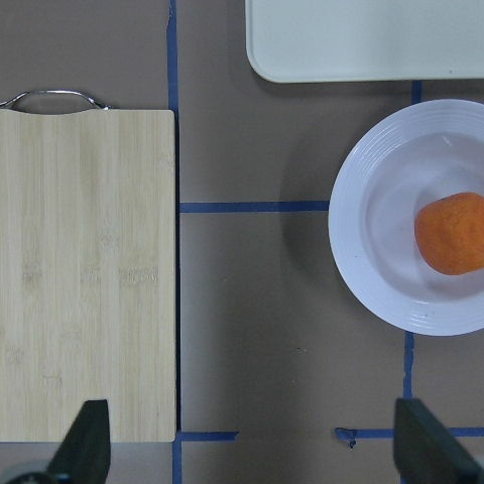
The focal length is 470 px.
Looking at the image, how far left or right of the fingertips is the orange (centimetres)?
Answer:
Right 20 cm.
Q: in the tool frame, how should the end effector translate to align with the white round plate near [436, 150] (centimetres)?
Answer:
Right 20 cm; up 12 cm.
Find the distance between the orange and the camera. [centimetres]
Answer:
40 cm.
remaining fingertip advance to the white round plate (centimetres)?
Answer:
30 cm.
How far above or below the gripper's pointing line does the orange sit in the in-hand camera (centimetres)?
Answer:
Up 4 cm.
